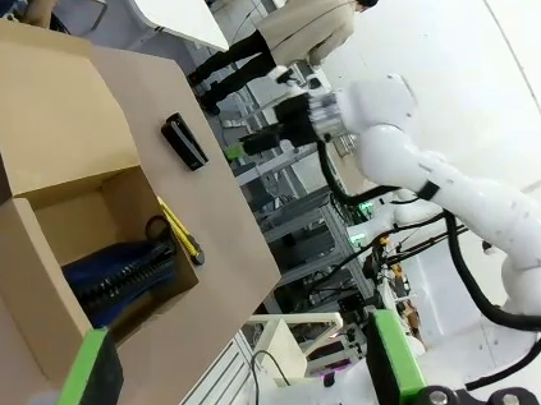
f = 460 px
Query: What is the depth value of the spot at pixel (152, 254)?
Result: ~53.6 cm.
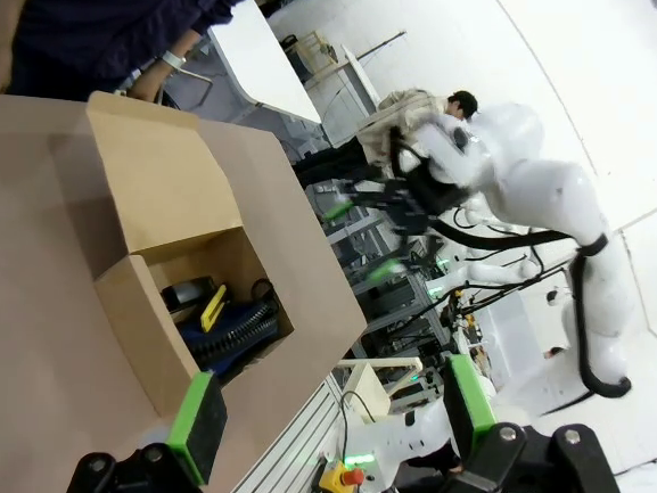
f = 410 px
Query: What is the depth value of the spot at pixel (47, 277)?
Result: ~38.0 cm.
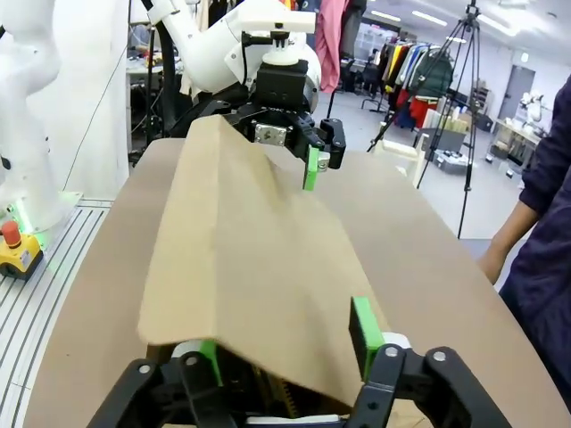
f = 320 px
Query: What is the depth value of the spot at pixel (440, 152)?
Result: ~342.8 cm.
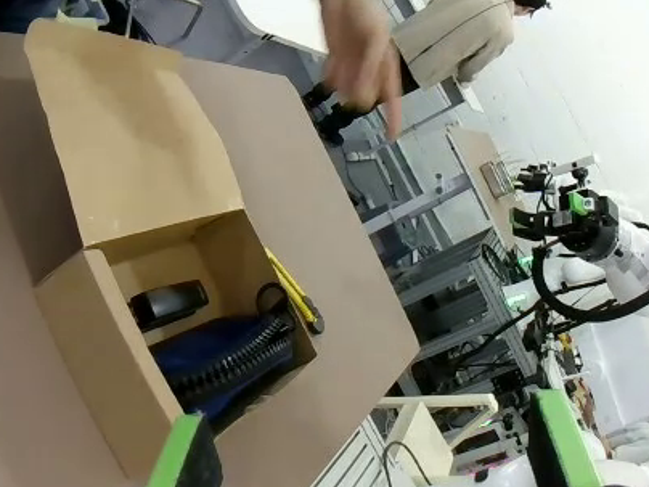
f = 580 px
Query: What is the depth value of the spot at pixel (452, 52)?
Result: ~259.3 cm.
